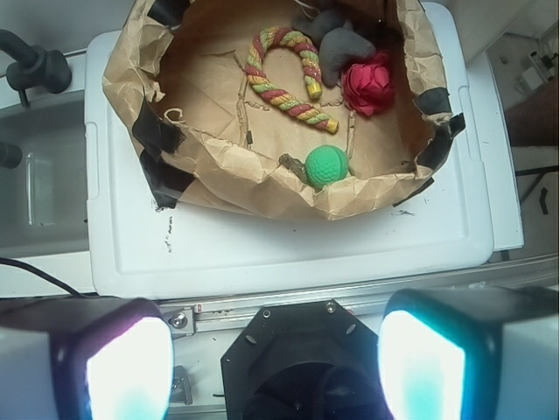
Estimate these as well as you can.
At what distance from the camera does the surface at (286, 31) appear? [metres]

0.287 metres.

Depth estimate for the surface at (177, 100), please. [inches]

11.4 inches.

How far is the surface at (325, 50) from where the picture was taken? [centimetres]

26.5 centimetres.

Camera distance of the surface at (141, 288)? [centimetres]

27.7 centimetres.

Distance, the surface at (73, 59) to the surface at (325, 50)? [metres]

0.276 metres.

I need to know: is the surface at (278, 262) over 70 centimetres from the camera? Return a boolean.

False

